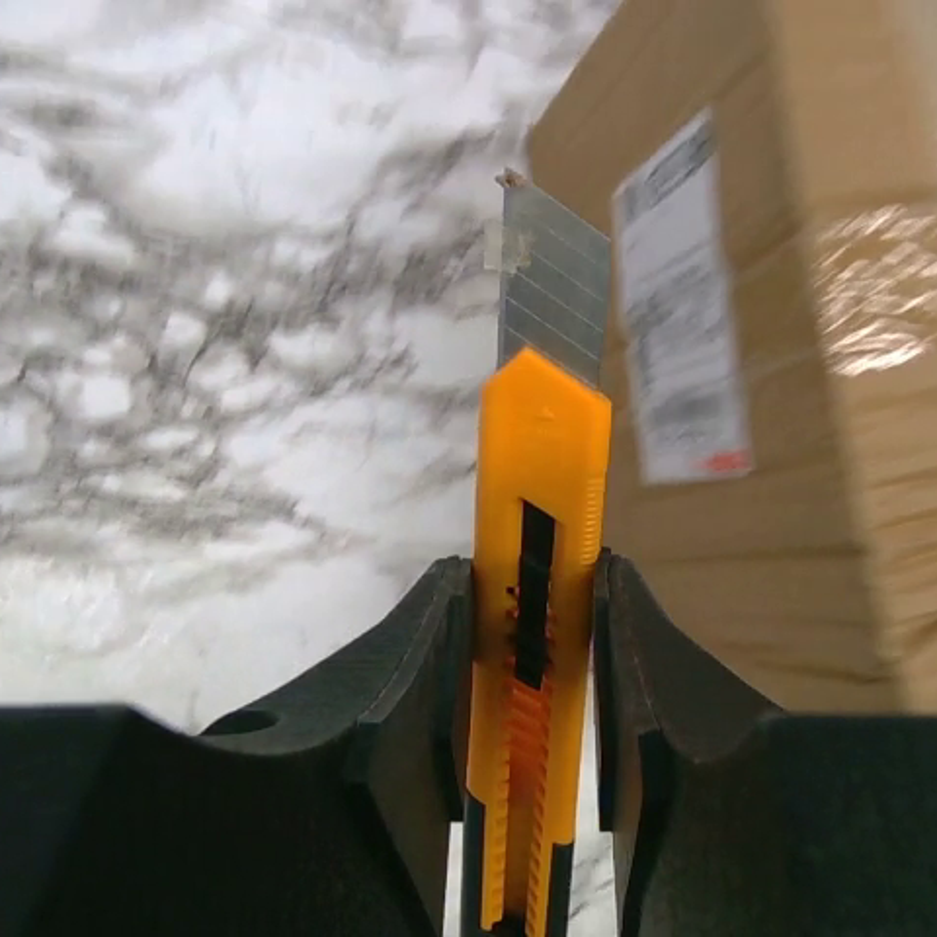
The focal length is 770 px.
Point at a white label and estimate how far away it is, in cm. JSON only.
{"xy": [670, 254], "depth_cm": 28.6}
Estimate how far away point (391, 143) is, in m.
0.390
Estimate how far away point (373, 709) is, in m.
0.076
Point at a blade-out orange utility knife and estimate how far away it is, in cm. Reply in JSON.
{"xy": [545, 424], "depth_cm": 13.4}
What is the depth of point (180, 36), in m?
0.358
